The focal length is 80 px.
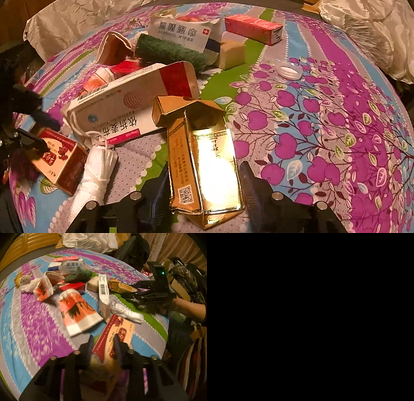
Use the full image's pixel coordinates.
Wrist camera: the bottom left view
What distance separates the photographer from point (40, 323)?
0.389ft

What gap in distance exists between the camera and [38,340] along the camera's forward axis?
0.333 feet

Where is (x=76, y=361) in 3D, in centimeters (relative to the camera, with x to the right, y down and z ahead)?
(-2.8, 4.3, 6.6)

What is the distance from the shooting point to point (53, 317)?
13.4 centimetres

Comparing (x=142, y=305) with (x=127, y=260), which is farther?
(x=127, y=260)

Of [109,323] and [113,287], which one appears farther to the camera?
[113,287]

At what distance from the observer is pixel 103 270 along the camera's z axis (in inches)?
11.93

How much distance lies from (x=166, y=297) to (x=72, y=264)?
26.6cm

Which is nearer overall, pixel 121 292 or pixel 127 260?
pixel 121 292

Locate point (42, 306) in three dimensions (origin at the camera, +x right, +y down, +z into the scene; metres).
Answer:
(-0.139, -0.027, 0.139)

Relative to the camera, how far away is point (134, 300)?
8.83 inches

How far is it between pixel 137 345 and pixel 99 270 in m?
0.318

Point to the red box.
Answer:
(124, 330)

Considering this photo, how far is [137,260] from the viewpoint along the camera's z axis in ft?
3.283

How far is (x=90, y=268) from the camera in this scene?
293 mm

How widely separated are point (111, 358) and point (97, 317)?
2.80 inches

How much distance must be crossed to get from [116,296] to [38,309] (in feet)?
0.657

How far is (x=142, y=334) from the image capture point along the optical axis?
0.552ft
